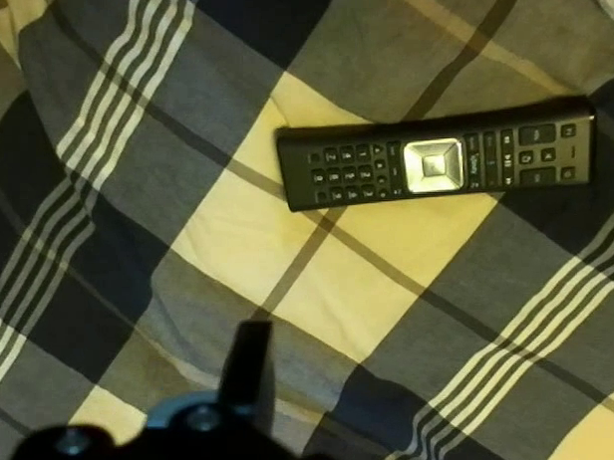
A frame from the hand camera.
Prompt: Now find how far the point at (521, 159) is from the black remote at (332, 172).
(a) 69 millimeters
(b) 114 millimeters
Response: b

Prompt: How much is the distance from the point at (428, 233) to the bed at (244, 257)?
(a) 72 millimeters
(b) 125 millimeters
Response: b

Prompt: how far the point at (310, 390) from the point at (14, 5)
(a) 167 millimeters
(b) 332 millimeters
Response: b

